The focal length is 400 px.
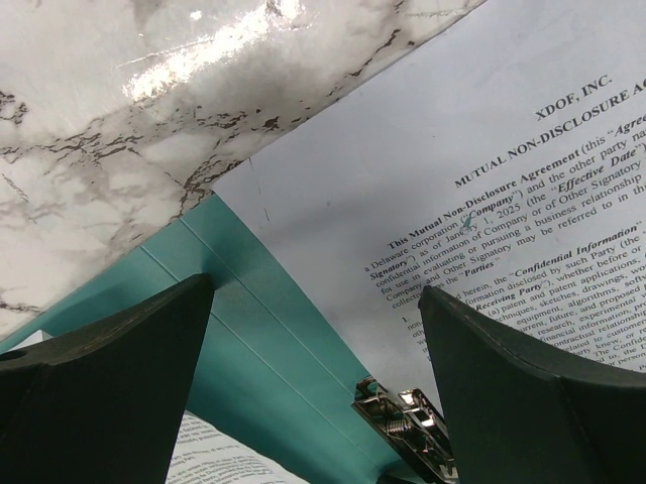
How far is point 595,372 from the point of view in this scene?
6.9 cm

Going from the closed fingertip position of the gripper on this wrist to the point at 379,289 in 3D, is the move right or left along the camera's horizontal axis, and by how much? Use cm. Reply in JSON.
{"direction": "right", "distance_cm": 2.7}

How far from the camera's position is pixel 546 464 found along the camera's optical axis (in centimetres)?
6.6

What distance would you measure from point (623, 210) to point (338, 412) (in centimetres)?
14.5

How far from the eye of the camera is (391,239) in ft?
0.455

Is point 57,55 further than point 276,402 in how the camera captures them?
No

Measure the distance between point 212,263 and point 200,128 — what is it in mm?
51

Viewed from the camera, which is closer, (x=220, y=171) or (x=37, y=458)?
(x=37, y=458)

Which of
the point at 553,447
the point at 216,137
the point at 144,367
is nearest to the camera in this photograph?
the point at 553,447

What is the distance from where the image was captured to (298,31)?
0.352ft

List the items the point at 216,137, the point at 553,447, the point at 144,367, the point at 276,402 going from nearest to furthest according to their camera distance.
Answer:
the point at 553,447, the point at 144,367, the point at 216,137, the point at 276,402

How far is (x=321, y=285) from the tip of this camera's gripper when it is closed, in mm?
6

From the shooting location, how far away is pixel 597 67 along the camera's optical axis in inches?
4.20

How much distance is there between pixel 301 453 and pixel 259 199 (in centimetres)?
15.0

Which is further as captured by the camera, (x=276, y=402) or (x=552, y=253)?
(x=276, y=402)

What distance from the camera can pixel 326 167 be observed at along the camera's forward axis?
0.415 feet

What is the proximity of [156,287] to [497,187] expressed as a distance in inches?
5.15

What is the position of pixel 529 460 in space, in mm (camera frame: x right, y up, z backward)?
(36, -38, -70)

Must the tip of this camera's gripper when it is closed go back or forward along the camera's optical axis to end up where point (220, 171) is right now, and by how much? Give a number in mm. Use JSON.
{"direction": "back", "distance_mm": 19}

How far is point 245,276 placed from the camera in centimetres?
15.1

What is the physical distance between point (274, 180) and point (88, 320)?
0.107 metres

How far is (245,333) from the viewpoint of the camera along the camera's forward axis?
0.548 feet

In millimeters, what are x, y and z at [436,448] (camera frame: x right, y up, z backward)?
(55, -100, -194)

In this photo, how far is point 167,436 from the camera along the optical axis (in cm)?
11.4

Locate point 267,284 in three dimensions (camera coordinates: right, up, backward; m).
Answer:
(-0.022, -0.015, -0.153)

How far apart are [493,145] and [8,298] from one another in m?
0.197

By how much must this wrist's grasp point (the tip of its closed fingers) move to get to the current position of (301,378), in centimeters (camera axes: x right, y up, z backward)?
(-0.5, -4.1, -3.1)
